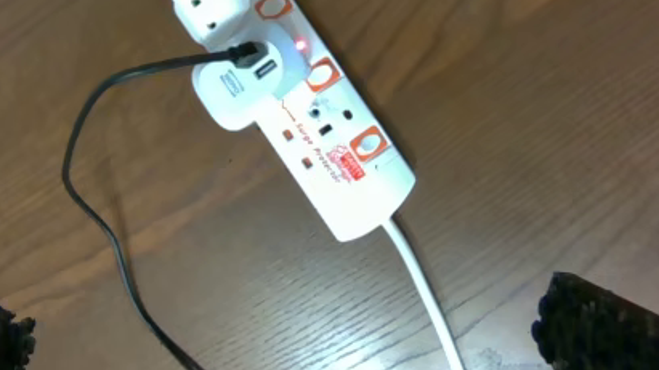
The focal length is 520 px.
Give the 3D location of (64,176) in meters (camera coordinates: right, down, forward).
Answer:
(-0.203, -0.006, 0.377)

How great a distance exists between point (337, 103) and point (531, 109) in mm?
127

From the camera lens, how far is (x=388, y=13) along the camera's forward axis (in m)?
0.350

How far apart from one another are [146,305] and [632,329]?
37.6 centimetres

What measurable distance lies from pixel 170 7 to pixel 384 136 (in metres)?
0.178

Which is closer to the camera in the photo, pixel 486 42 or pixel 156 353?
pixel 486 42

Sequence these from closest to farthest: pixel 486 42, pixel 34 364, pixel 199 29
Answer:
pixel 199 29
pixel 486 42
pixel 34 364

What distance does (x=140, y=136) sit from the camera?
0.376m

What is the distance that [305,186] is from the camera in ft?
1.143

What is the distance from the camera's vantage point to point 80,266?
39.8cm

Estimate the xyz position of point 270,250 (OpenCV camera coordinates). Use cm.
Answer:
(-4.4, 4.8, 38.4)

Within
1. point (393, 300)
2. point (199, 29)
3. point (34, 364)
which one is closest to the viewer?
point (199, 29)

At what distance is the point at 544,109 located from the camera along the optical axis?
35.6 cm

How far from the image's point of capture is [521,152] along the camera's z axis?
361 mm

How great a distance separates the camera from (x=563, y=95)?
1.159ft

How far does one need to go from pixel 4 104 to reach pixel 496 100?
0.367 metres

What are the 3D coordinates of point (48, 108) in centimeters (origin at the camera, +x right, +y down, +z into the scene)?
(-21.8, -5.9, 37.6)

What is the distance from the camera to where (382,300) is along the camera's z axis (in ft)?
1.262

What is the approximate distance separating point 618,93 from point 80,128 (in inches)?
14.54

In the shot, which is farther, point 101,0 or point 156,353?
point 156,353

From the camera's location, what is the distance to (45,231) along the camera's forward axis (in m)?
0.395

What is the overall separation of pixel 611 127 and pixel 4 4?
44.2 cm

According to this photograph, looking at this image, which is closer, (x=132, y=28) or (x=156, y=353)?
(x=132, y=28)
